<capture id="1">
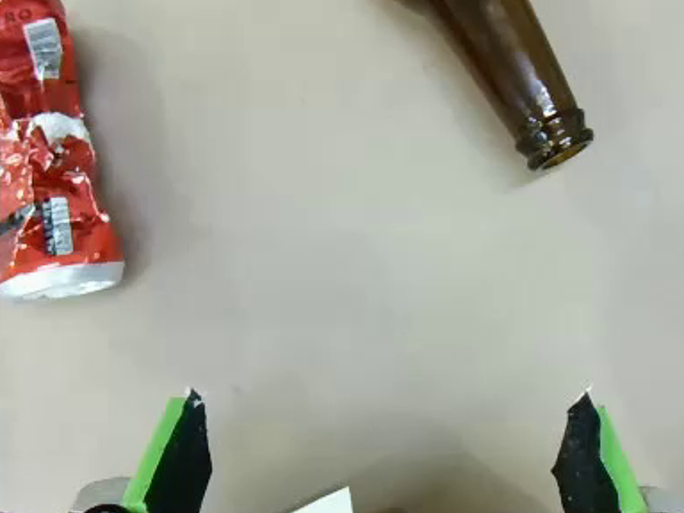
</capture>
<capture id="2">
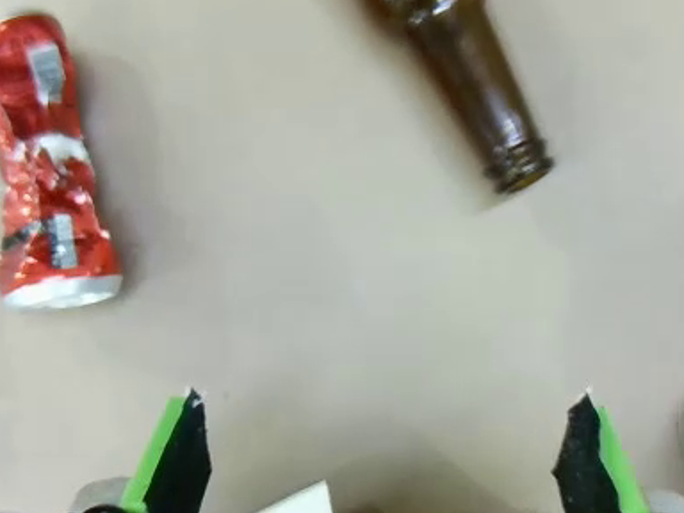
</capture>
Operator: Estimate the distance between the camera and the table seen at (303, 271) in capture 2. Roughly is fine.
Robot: 27 centimeters.
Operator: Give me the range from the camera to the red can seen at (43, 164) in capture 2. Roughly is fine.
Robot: 24 centimeters.
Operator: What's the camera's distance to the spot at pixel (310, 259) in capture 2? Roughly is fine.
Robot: 27 centimeters.
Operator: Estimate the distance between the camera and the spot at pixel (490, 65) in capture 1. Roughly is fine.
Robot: 22 centimeters.
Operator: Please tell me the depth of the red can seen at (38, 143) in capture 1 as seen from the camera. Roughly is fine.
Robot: 22 centimeters.
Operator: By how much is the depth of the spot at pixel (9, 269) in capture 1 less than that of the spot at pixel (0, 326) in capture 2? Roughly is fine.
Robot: 7 centimeters.
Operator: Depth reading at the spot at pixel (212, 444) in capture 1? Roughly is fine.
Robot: 24 centimeters.
